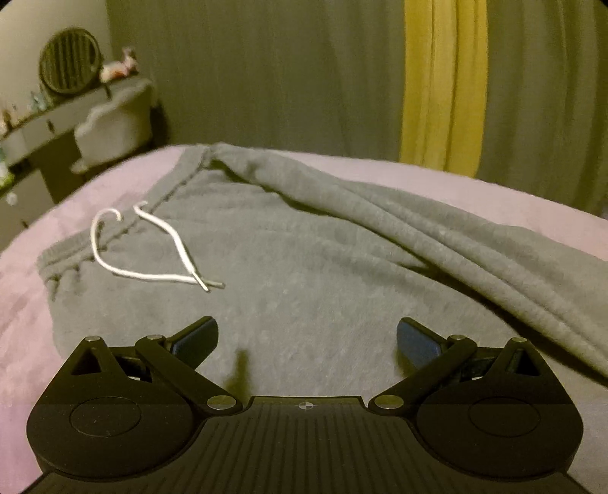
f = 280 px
Q: The point at (470, 361) vs the point at (460, 292): is the first one farther from the camera?
A: No
B: Yes
A: A
Q: The point at (382, 78) vs the point at (318, 119): is the first one farther from the camera?
A: Yes
B: No
A: B
Q: The point at (167, 132) vs the point at (403, 330): is the first one farther from the camera?
A: No
B: Yes
A: B
Q: distance from camera to the point at (210, 246)?
A: 262 millimetres
B: 413 millimetres
A: A
Q: What's the straight distance from the point at (167, 132) over to the point at (382, 78)?
A: 778 millimetres
B: 1257 millimetres
C: 2029 millimetres
A: B
Q: Can you measure the point at (470, 361) to the point at (460, 292)?
A: 71 millimetres
B: 37 millimetres
C: 137 millimetres
A: C
Q: The point at (403, 330) and the point at (210, 246): distance?
A: 195 millimetres
B: 105 millimetres
A: A
